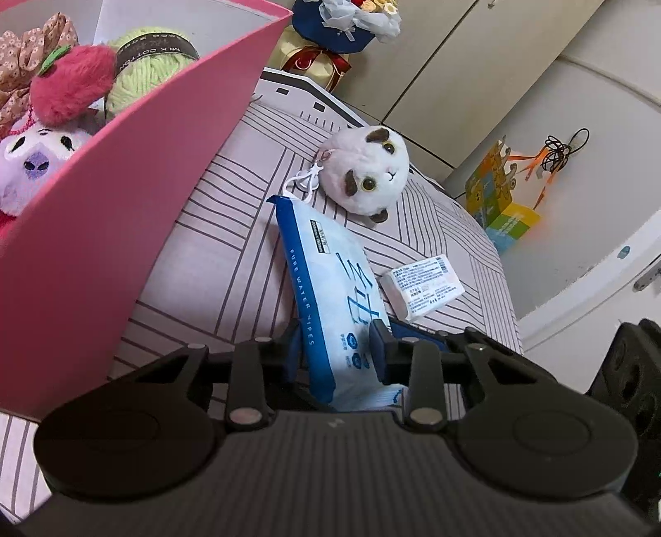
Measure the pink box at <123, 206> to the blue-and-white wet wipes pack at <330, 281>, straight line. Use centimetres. approx. 10.2 centimetres
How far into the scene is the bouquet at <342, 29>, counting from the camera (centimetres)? approx. 50.5 centimetres
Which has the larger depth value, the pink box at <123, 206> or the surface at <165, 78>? the surface at <165, 78>
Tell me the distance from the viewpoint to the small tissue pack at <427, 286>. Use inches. approx. 9.2 inches
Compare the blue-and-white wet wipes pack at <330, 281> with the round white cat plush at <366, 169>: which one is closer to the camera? the blue-and-white wet wipes pack
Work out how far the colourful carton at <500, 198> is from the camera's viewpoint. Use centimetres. approx. 64.7 centimetres
